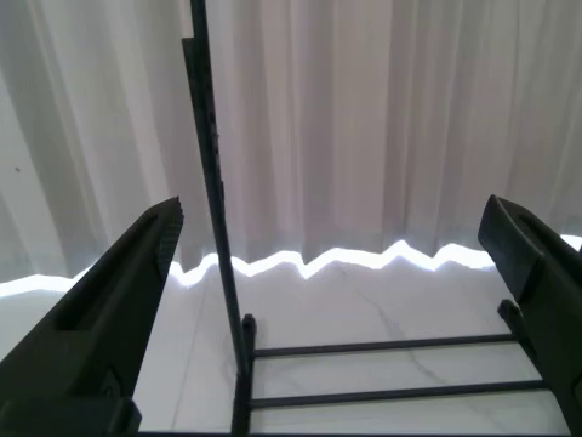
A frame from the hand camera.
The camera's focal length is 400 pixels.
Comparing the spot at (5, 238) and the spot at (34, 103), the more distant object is the spot at (5, 238).
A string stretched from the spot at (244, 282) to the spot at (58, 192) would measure 0.6 m.
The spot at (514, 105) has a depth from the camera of 1.1 m.
